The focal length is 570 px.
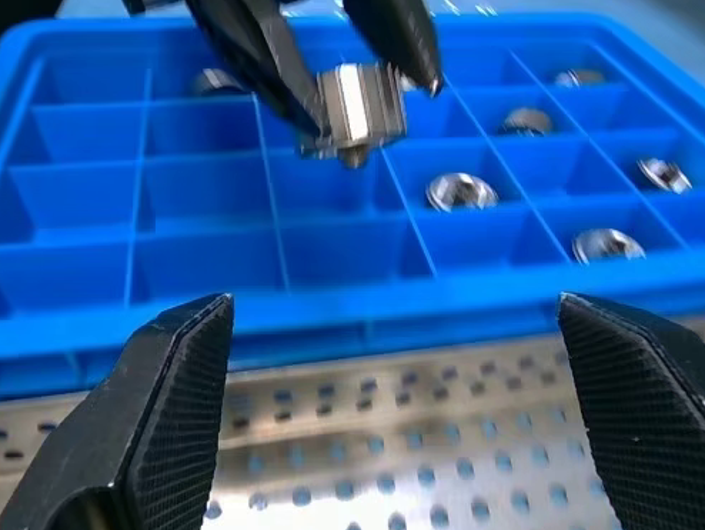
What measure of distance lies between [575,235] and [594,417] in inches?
7.04

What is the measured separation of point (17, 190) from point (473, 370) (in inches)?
7.91

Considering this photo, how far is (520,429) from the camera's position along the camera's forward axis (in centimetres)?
21.7

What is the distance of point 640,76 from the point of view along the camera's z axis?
33.4 centimetres

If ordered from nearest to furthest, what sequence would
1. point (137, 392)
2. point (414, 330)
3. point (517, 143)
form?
point (137, 392) → point (414, 330) → point (517, 143)

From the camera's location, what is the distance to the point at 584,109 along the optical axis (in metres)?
0.333

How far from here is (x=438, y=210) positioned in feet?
0.777

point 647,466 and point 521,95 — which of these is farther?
point 521,95

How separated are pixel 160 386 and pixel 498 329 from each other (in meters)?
0.147

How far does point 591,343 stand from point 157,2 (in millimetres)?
161

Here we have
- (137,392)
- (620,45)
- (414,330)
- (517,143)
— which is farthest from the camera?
(620,45)

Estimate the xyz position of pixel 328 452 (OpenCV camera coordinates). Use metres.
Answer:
(-0.008, 0.066, 0.201)

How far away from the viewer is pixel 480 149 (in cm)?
27.9

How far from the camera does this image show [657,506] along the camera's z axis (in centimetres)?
7.5

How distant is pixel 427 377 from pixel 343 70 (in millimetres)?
109

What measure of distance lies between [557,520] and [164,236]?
0.562 feet

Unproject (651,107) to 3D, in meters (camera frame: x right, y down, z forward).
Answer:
(0.169, -0.089, 0.320)

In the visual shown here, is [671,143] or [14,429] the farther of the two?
[671,143]

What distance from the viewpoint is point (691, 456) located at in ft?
0.223

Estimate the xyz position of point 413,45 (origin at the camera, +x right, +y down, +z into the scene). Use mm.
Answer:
(17, -62, 159)

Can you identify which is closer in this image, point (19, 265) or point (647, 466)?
point (647, 466)

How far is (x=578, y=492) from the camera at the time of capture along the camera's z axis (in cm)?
20.3

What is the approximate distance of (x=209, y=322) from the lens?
87 mm
